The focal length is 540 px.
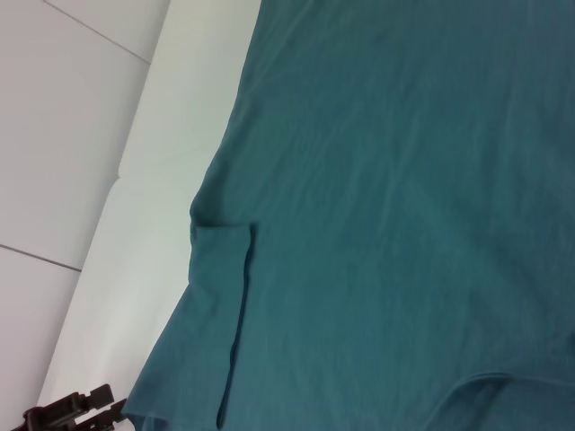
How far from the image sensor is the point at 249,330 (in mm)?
479

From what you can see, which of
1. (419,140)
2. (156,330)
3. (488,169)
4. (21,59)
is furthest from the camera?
(21,59)

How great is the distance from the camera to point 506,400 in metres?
0.29

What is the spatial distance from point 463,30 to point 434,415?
27.6 centimetres

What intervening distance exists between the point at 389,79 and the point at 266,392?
0.903 feet

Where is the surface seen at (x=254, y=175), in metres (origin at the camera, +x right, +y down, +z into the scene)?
(-0.040, -0.044, 0.564)

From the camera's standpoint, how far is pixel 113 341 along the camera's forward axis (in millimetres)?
678

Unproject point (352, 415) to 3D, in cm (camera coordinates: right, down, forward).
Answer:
(3.9, 13.1, 36.2)

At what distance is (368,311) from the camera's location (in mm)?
385

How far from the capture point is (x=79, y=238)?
2.870 feet

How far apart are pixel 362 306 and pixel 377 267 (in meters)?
0.03

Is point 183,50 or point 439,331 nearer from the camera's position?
point 439,331

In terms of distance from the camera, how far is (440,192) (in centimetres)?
37.3

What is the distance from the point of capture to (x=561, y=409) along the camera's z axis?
10.55 inches

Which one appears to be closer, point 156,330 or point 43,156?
point 156,330

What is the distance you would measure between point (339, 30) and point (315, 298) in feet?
0.90

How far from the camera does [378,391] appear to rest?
13.93 inches

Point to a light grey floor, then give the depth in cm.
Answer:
(63,118), 86.6 cm
